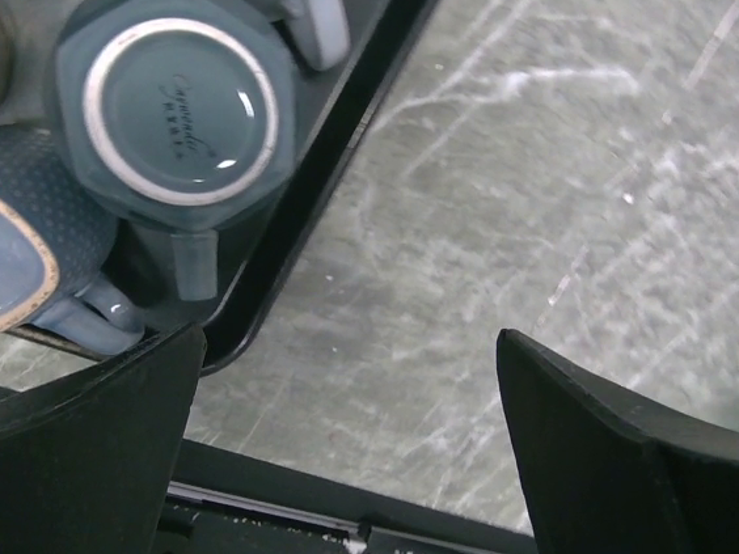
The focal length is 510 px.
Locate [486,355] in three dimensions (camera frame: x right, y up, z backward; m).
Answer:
(0.078, -0.052, -0.340)

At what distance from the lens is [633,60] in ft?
1.01

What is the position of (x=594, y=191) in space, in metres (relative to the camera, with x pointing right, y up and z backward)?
(0.144, 0.055, -0.328)

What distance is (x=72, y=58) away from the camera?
123mm

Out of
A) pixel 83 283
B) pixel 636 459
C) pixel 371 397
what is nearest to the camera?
pixel 636 459

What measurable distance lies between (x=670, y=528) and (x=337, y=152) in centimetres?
21.0

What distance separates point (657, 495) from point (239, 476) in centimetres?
28.2

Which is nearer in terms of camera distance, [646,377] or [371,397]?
[371,397]

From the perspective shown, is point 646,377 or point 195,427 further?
point 646,377

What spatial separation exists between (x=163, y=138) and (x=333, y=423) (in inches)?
8.85

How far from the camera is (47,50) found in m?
0.21

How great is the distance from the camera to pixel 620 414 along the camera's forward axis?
8.4cm

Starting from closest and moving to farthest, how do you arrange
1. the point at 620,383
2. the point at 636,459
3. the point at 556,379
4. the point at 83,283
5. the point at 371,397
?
the point at 636,459, the point at 556,379, the point at 83,283, the point at 371,397, the point at 620,383

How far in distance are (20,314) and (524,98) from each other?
262 millimetres

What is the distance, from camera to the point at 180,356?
13.2cm

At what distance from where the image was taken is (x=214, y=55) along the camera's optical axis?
0.13 metres

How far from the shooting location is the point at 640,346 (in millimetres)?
390

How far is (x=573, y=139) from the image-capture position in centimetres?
30.9

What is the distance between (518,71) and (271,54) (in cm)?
19.0

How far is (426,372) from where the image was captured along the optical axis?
1.073 feet

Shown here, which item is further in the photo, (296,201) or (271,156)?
(296,201)

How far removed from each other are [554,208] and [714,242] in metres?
0.16

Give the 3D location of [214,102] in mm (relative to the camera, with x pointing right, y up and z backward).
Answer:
(-40, 45, -133)
